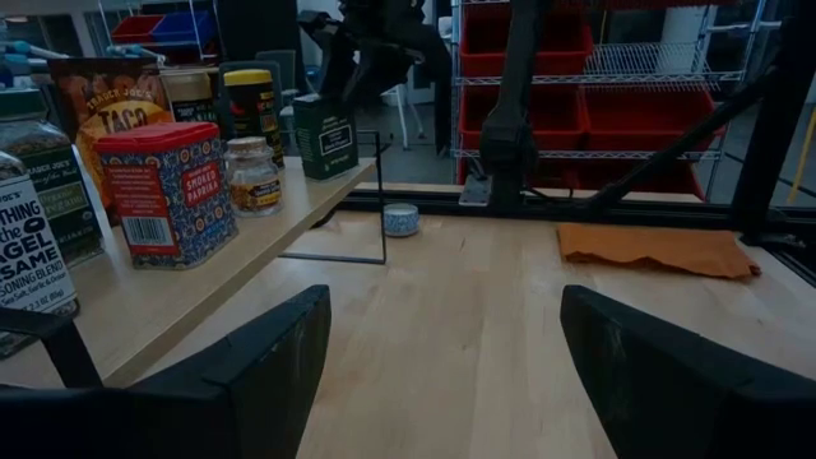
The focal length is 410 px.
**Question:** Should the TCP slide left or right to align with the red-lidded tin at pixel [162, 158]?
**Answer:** left

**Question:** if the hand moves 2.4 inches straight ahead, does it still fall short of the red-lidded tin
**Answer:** yes

